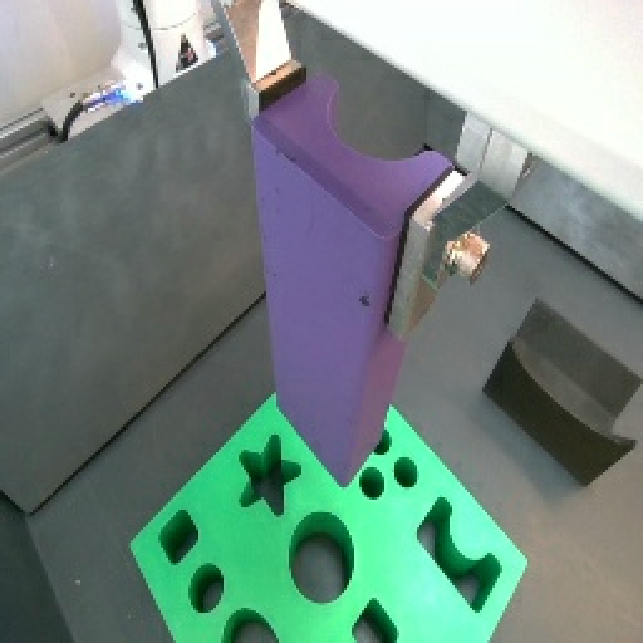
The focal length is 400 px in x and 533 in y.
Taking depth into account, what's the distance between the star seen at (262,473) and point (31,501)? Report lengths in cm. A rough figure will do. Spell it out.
twenty-one centimetres

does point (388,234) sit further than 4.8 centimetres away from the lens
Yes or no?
yes

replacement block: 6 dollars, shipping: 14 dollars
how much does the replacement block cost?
6 dollars

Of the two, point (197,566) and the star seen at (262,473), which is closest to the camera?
point (197,566)

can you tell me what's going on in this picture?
a robot gripper is holding a tall purple block with a curved notch above a green board with shaped holes, with a dark curved block sitting on the grey surface nearby.

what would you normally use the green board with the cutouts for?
fitting matching shaped pieces into its holes

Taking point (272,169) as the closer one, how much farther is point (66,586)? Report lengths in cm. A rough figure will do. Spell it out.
twenty centimetres

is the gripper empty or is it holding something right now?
holding something

